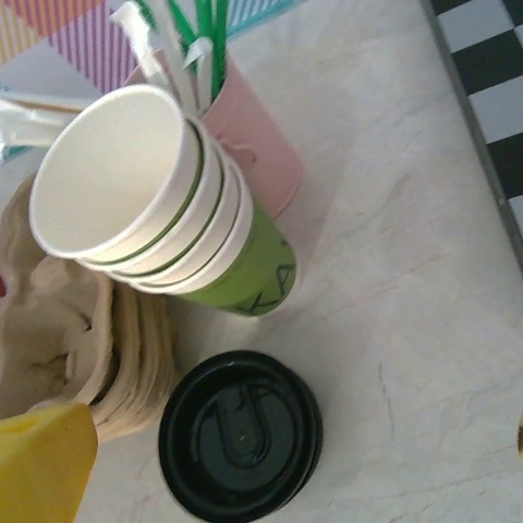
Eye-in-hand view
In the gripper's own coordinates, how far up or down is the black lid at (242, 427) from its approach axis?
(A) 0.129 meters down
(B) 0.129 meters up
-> (A)
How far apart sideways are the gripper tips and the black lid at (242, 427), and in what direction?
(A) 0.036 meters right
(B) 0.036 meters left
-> (B)
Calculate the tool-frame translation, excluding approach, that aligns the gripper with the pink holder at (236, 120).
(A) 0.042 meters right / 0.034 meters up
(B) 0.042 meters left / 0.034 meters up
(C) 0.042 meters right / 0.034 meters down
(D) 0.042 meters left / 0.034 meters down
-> (B)
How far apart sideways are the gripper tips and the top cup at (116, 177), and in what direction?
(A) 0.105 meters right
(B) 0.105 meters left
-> (B)
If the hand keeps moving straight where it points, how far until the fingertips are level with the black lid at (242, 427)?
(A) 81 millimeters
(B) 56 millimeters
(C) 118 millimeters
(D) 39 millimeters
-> (C)
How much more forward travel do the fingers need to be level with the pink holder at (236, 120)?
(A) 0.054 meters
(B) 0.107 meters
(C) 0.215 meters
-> (C)
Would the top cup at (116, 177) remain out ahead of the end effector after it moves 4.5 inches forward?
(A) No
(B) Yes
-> (B)
